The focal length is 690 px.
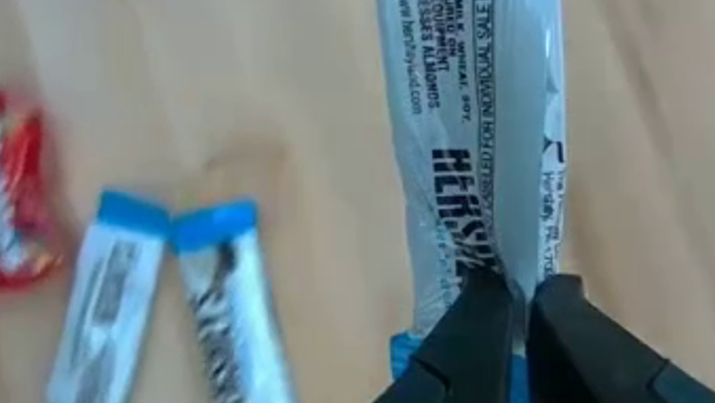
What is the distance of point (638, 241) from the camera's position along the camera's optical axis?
0.236 metres

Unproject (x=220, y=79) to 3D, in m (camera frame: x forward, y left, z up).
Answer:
(0.280, 0.052, 0.048)

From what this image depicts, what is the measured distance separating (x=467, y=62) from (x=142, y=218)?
0.200 metres

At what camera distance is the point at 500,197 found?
0.101m

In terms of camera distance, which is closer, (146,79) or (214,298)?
(214,298)

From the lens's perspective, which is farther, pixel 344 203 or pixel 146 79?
pixel 146 79

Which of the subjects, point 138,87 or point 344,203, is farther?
point 138,87

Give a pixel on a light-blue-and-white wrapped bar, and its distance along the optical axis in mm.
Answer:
(469,117), 101 mm

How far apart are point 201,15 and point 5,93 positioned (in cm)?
8.6

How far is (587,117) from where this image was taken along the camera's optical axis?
0.244 meters

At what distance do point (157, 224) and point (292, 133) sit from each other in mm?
60

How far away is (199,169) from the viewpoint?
10.96 inches

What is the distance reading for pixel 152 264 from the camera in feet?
0.889

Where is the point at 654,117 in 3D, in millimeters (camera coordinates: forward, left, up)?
(238, -109, 31)

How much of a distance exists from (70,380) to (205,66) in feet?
0.419

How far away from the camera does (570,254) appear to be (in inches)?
9.53

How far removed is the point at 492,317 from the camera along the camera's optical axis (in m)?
0.087

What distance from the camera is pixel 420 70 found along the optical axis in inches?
4.08
